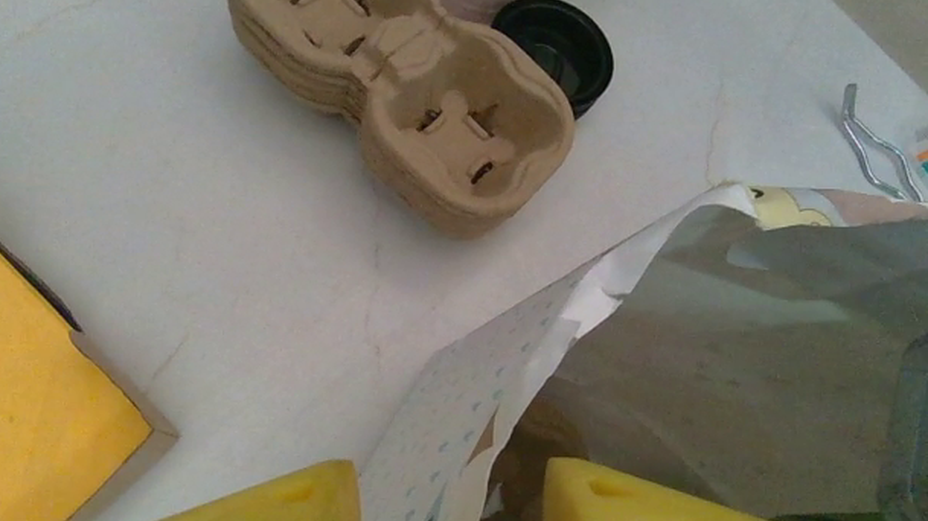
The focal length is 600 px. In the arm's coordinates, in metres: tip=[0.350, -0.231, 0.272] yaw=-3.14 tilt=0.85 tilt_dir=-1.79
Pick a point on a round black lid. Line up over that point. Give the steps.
Round black lid: pixel (558, 47)
Going straight down, the gripper lands at: (338, 498)
Error right in the picture ≈ 0.137 m
Error up in the picture ≈ 0.301 m
Picture right, in the arm's axes = (cos(yaw), sin(yaw)) = (cos(-3.14), sin(-3.14)) = (-1.000, -0.002)
Picture up, in the arm's axes = (-sin(yaw), cos(yaw)) = (0.002, -1.000)
Move = error right × picture right + error up × picture up = 0.137 × (-1.000, -0.002) + 0.301 × (0.002, -1.000) = (-0.136, -0.301) m
Goal = tip + move = (0.350, -0.231) + (-0.136, -0.301) = (0.214, -0.532) m
Length of the move = √((-0.136)² + (-0.301)²) = 0.330 m
Lined up already (within 0.02 m)? 0.330 ≥ 0.02, so no
